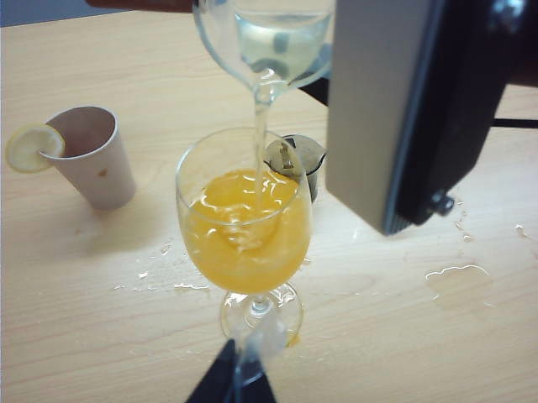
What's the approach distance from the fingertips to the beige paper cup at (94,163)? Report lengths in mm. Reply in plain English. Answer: The fingertips would come level with the beige paper cup at (94,163) after a forward move of 264mm.
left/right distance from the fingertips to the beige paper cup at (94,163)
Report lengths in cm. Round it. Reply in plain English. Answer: To line the gripper up with the beige paper cup at (94,163), it needs to move 16cm left.
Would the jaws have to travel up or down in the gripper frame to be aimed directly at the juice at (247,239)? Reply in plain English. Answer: In the tool frame, pointing straight at the juice at (247,239) requires the gripper to move down.
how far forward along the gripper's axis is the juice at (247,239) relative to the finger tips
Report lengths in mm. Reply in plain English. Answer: Measured along the approach axis, the fingertips are short of the juice at (247,239) by 102mm.
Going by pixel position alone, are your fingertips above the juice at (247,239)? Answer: Nope.
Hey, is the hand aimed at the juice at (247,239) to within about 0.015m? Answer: Nope.
